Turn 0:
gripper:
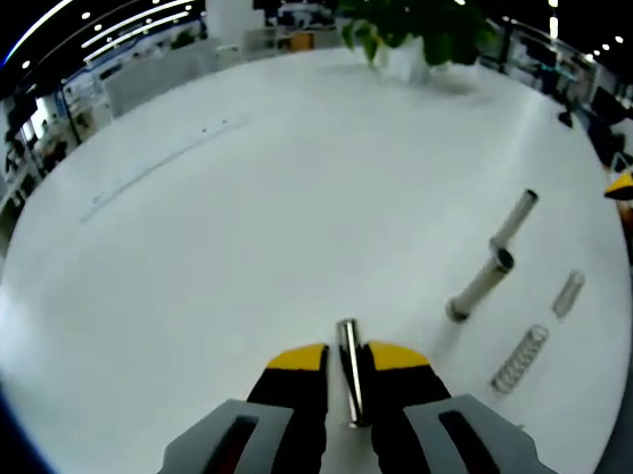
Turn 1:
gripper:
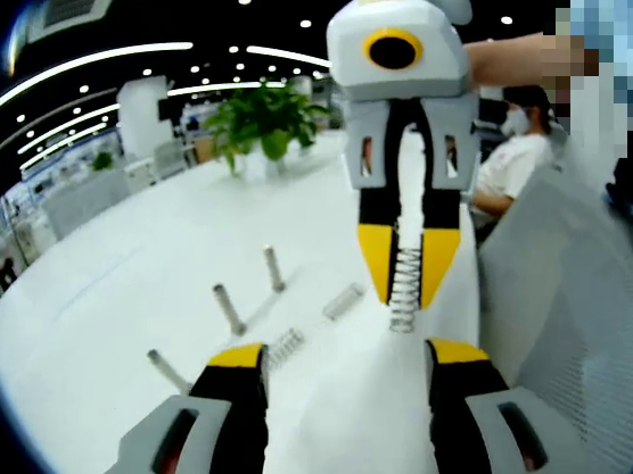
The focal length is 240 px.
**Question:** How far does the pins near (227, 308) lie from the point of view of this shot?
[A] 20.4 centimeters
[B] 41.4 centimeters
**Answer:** A

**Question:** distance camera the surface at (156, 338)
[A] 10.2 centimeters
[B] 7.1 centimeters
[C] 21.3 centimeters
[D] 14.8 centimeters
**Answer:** C

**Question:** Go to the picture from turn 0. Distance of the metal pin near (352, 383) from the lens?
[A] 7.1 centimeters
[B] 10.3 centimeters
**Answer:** B

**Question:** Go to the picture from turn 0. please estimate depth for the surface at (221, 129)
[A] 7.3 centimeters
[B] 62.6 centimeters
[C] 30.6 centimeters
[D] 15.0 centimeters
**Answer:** C

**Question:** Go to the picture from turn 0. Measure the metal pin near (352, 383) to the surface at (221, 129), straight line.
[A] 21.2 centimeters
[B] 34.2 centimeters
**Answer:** B

